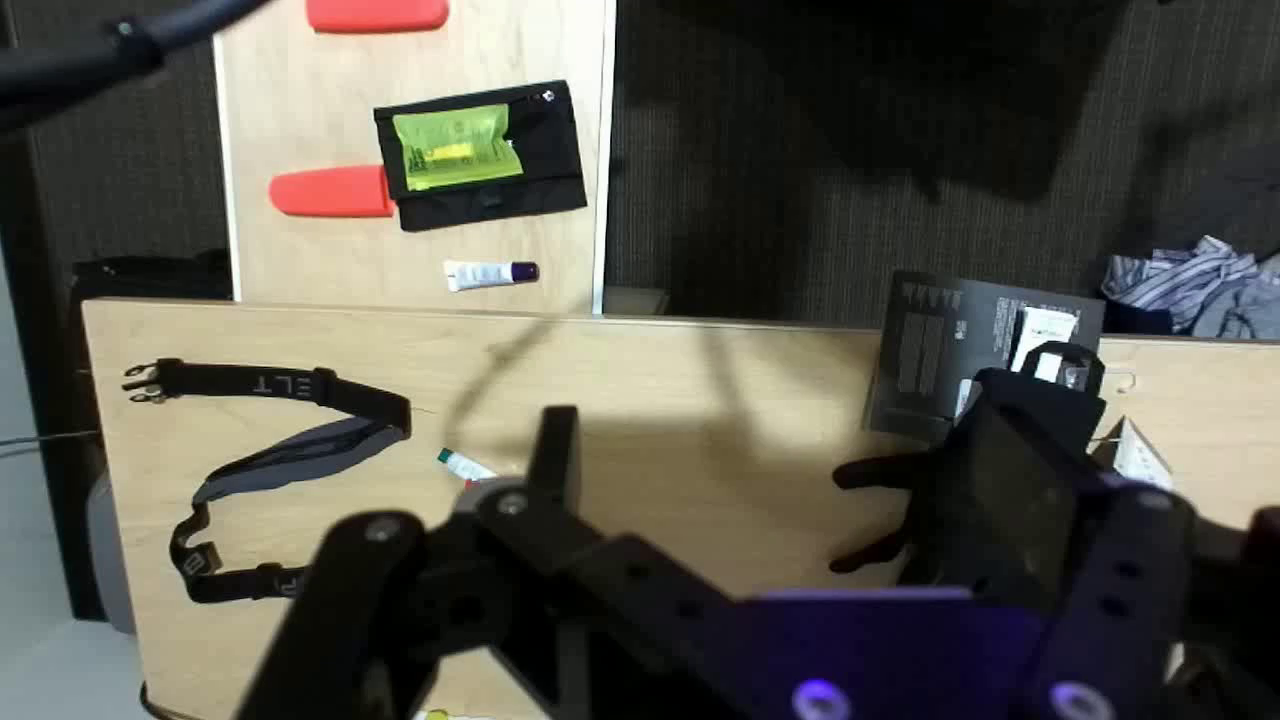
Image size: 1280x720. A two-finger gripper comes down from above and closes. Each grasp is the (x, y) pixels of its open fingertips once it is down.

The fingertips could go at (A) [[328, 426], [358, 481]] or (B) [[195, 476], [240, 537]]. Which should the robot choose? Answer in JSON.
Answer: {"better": "A", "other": "slips"}

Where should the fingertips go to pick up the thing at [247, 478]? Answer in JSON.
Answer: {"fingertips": [[290, 434], [322, 486]]}

